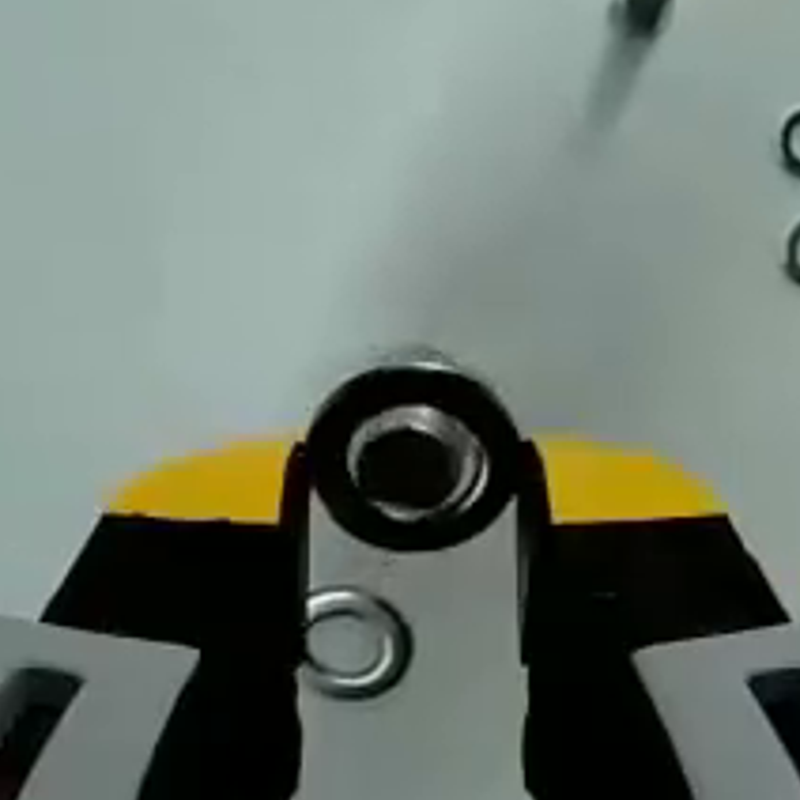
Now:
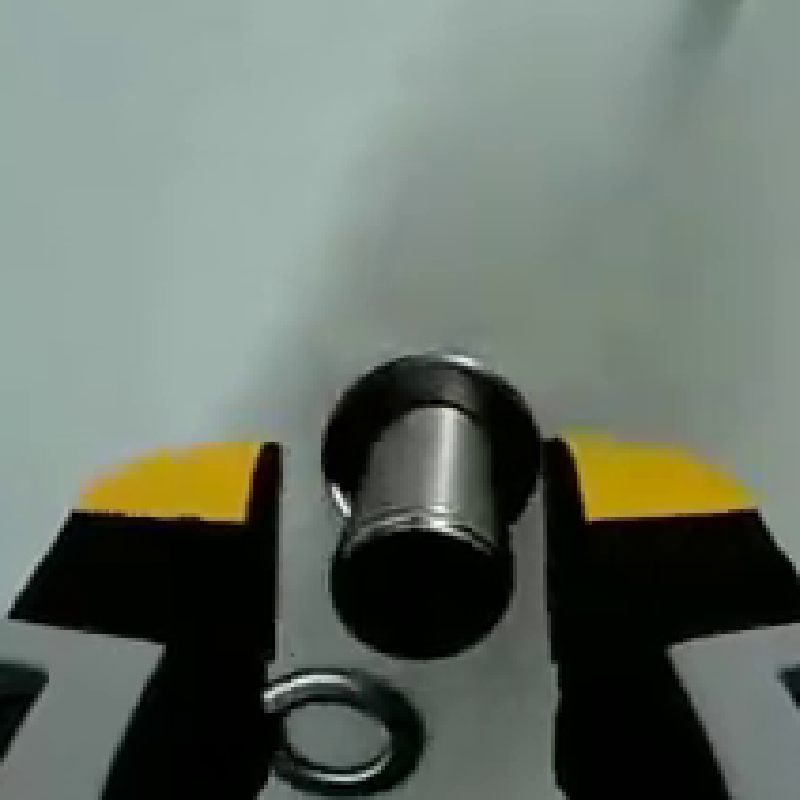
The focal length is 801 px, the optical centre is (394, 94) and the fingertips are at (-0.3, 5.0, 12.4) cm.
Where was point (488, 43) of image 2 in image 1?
[452, 119]
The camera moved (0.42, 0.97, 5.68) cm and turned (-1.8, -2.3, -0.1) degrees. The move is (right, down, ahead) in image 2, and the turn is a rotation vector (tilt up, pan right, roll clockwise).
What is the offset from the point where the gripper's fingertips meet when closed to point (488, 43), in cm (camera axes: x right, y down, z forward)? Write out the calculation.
Same point in image 1: (452, 119)
Lens distortion: small
Without the rotation = (452, 119) rotated by (1.8, 2.3, 0.1) degrees = (484, 94)
Disparity in y = 94 - 43 = 51 px
Pixels from centre = 94 - 94 = 0 px
Depth = (focal length × move down - pixels from centre × move ahead) / disparity = (801 × 0.97 - 0 × 5.68) / 51 = (776.97 - 0) / 51 = 776.97 / 51 = 15.2 cm
Right of the camera = (x - centre x) × depth / focal length = (488 - 394) × 15.2 / 801 = 1.8 cm
Down from the camera = (y - centre y) × depth / focal length = (43 - 94) × 15.2 / 801 = -1.0 cm
Offset = (right, down, depth) - fingertips = (1.8, -1.0, 15.2) - (-0.3, 5.0, 12.4) = (2.1, -6.0, 2.8) cm
Between the fingers? no
